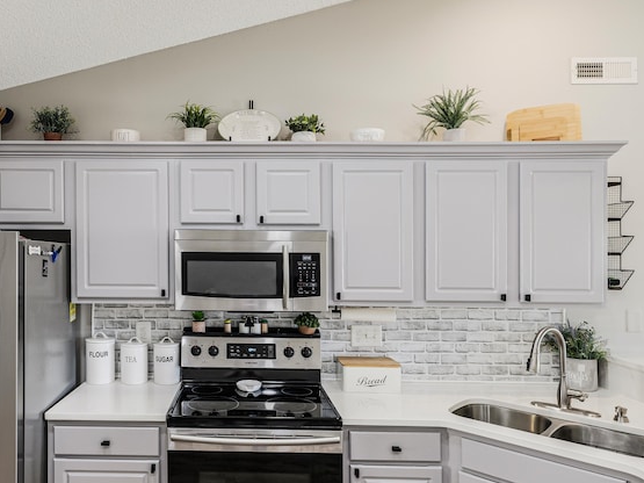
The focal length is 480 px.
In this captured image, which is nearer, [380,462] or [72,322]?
[380,462]

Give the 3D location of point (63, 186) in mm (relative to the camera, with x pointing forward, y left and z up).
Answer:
(2406, 1324, 282)

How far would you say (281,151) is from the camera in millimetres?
2422

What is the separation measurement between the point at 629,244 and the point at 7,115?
3.57m

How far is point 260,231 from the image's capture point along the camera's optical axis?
241cm

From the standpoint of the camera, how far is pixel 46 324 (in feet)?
7.25

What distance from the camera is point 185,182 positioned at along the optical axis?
242 cm

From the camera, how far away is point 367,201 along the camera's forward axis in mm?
2433

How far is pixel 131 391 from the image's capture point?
2456mm

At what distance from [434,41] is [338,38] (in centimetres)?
56

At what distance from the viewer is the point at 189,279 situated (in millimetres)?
2405

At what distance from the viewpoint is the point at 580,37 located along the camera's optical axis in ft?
9.05

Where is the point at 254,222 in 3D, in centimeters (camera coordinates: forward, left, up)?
(244, 35, 10)

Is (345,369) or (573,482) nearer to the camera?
(573,482)

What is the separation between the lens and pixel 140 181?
2413mm

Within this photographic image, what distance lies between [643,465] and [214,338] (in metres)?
1.95

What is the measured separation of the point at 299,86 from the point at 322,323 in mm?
1387

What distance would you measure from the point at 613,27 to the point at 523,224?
1.36 metres

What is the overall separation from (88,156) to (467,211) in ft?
6.40

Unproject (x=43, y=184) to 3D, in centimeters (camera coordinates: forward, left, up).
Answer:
(240, 142, 29)
